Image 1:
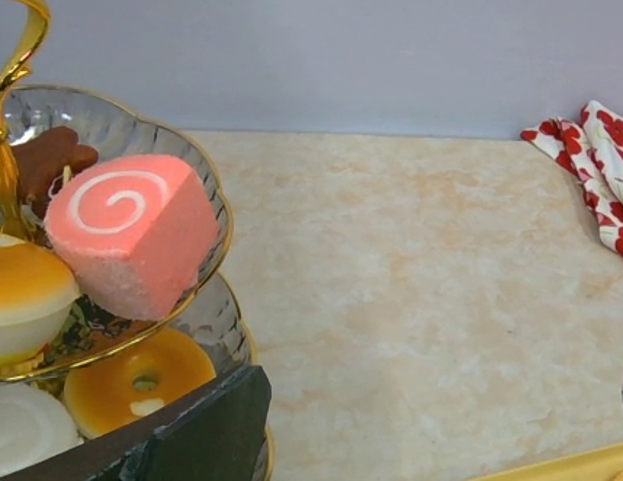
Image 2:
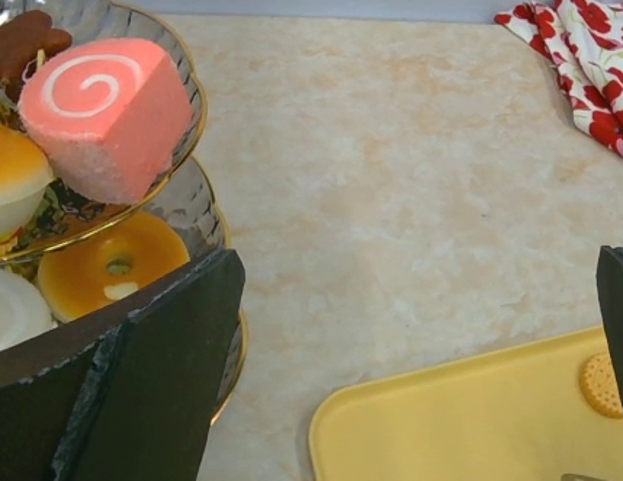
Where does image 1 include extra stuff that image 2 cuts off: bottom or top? top
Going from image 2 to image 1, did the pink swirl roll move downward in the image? yes
